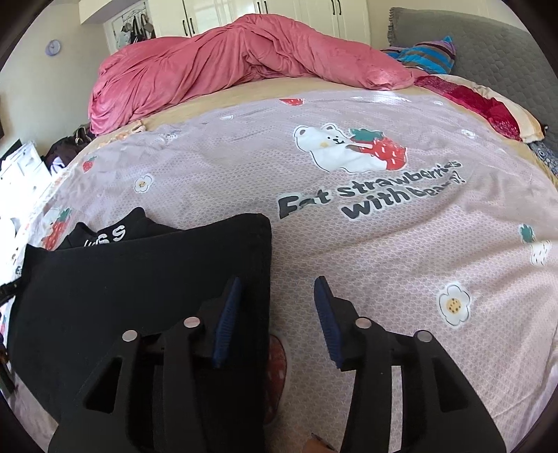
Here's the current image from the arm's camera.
Depth reading at the point at (267, 276)? Tell me briefly.
Answer: The point at (267, 276) sits about 13.6 centimetres away.
Depth reading at the point at (312, 402)? Tell me briefly.
Answer: The point at (312, 402) sits about 9.0 centimetres away.
Depth reading at the point at (237, 191)? Tell me briefly.
Answer: The point at (237, 191) sits about 22.0 centimetres away.
